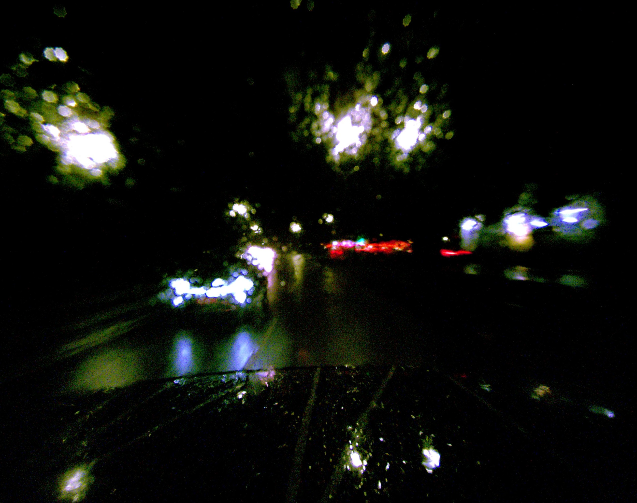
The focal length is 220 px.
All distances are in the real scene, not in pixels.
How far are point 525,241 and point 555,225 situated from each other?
384 centimetres

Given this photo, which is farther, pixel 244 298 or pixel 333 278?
pixel 333 278

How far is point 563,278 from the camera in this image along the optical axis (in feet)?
32.9

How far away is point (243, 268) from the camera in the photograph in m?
7.35

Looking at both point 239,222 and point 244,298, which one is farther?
point 239,222

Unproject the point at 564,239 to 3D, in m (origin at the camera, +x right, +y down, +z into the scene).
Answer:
(27.94, -1.66, 25.57)

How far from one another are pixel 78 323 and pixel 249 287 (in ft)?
15.8

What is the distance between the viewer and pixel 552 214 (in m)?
26.4

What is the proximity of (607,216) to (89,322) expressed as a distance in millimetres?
40621

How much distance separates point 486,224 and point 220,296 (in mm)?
41971

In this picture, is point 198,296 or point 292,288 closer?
point 198,296

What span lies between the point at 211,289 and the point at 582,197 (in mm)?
19066

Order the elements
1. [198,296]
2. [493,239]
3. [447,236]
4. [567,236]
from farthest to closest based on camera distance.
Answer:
[493,239] → [567,236] → [447,236] → [198,296]

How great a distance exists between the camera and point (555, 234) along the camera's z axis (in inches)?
1049

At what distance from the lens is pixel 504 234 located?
32.6m

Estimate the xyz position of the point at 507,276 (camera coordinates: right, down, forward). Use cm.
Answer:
(944, 112, 1128)

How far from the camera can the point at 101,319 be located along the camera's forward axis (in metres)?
6.40

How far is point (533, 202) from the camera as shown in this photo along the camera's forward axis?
14.7 m

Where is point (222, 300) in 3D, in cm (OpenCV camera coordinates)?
(-238, 113, 545)

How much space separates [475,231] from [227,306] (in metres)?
42.6

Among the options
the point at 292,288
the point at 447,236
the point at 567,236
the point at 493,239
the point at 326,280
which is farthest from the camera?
the point at 493,239

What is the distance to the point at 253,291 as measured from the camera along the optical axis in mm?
6270

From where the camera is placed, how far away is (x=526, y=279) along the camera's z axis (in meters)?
10.2
